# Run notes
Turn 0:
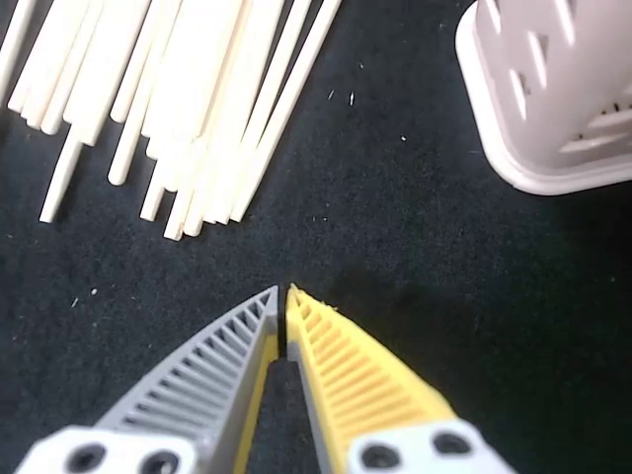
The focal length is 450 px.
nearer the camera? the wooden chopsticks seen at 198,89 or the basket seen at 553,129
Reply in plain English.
Closer: the basket

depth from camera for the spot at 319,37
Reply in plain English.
Around 160 mm.

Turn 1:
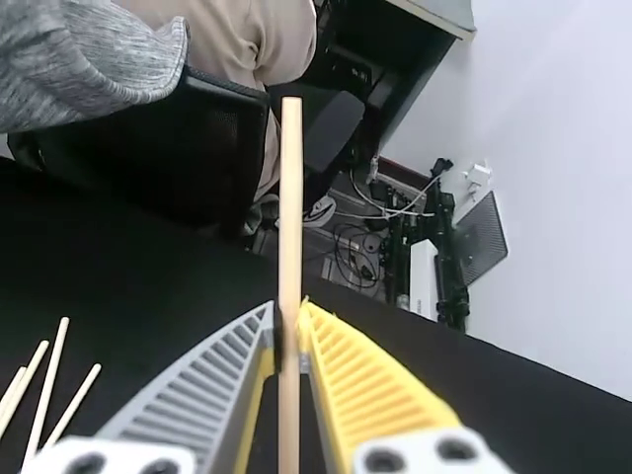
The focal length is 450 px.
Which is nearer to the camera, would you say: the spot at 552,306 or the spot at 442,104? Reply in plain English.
That would be the spot at 552,306.

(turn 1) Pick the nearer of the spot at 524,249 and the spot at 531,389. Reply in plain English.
The spot at 531,389 is closer.

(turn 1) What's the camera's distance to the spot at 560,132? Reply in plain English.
Around 1162 mm.

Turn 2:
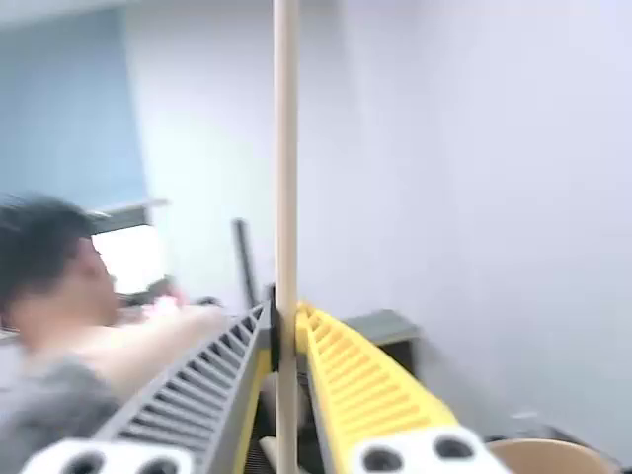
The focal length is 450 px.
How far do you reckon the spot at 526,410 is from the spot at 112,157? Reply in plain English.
About 1785 mm, straight-line.

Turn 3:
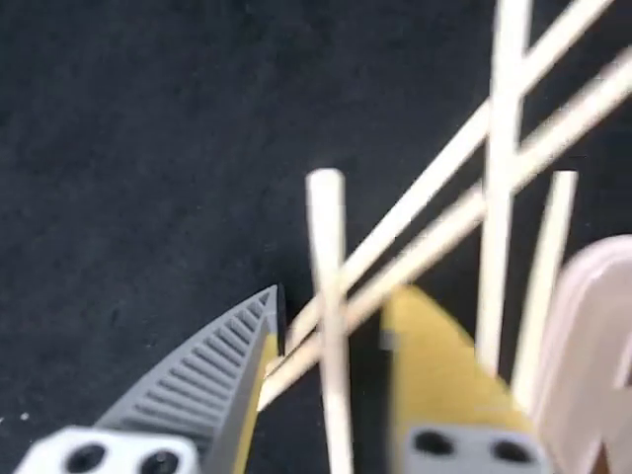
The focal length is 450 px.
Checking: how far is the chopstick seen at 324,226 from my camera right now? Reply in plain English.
117 mm.

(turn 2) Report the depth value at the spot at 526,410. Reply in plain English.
1421 mm, roughly.

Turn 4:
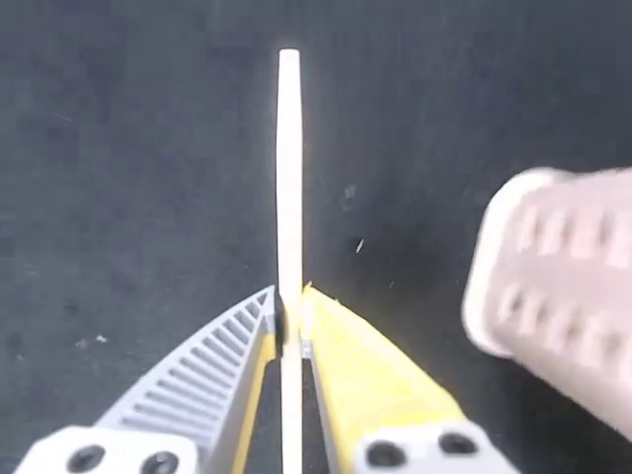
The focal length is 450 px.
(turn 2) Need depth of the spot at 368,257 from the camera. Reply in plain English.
1777 mm.

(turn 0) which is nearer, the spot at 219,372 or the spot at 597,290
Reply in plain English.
The spot at 219,372.

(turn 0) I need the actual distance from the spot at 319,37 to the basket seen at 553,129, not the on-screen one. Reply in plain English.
Best guess: 88 mm.

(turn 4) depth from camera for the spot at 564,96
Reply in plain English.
It's roughly 178 mm from the lens.

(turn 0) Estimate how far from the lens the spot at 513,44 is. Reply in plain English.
Roughly 113 mm.

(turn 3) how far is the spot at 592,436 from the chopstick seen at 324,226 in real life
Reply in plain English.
I get 100 mm.

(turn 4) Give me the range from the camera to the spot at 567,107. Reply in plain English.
Looks like 178 mm.

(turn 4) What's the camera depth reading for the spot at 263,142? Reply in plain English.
Approximately 176 mm.

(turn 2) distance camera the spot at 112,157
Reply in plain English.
Its depth is about 1862 mm.

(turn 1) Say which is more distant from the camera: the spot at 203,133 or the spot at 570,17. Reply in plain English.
The spot at 570,17, it's more distant.

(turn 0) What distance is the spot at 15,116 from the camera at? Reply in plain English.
The spot at 15,116 sits about 179 mm away.

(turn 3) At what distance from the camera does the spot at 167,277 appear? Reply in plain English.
About 121 mm.

